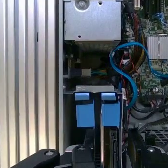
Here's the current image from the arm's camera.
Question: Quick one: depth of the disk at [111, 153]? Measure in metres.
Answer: 0.231

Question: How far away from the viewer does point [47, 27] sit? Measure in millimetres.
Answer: 374

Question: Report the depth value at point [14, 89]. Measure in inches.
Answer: 14.9

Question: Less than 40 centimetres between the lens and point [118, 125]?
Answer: yes

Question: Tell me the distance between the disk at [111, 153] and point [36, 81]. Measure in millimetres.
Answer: 210

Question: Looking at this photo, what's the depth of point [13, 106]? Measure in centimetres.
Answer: 38.0

